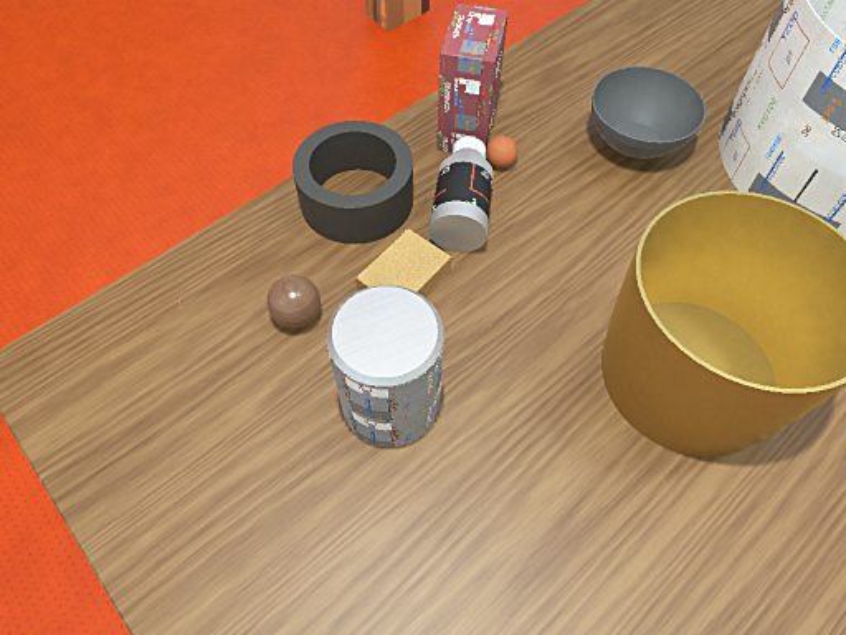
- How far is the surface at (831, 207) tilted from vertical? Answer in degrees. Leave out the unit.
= 1
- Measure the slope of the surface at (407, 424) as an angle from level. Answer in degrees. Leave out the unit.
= 90
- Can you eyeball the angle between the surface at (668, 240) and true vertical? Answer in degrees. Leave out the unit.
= 2
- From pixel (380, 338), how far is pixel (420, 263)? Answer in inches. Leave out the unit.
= 6.0
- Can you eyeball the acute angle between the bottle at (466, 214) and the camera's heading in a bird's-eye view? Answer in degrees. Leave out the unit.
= 7
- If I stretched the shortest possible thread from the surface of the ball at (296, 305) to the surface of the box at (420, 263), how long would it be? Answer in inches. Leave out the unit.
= 1.3
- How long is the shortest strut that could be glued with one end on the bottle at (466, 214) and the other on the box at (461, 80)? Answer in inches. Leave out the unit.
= 0.6
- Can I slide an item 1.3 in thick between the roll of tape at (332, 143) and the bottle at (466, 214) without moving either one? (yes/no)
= no
